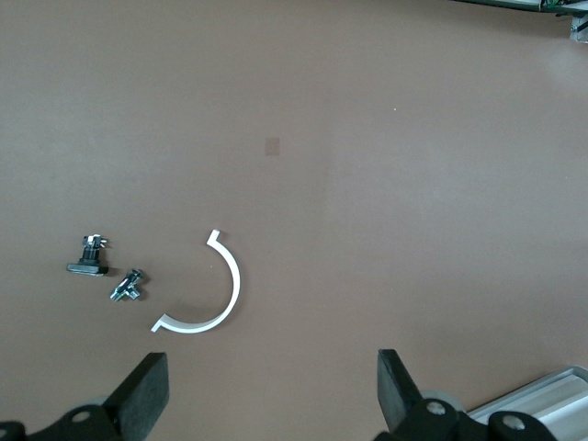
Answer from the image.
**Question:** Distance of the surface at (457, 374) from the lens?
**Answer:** roughly 616 mm

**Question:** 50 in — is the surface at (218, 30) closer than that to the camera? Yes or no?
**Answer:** yes

